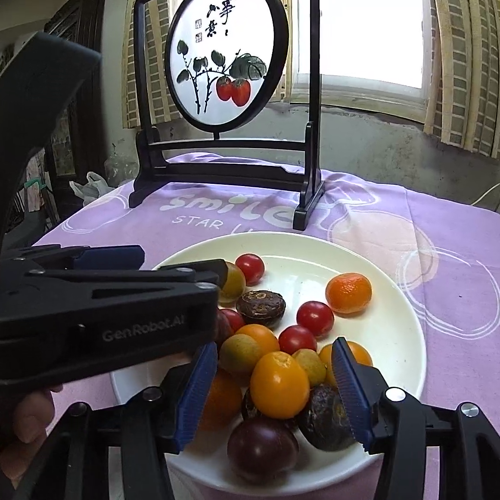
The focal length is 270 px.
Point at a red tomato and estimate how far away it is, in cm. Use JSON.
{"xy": [315, 316], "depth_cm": 20.7}
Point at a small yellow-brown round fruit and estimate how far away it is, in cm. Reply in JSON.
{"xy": [308, 358], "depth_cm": 16.3}
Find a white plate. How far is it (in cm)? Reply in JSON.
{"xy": [300, 263], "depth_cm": 28.1}
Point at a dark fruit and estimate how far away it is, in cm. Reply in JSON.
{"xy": [262, 448], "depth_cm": 11.1}
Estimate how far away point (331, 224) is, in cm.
37.1
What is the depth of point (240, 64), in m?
0.289
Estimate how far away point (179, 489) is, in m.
0.124
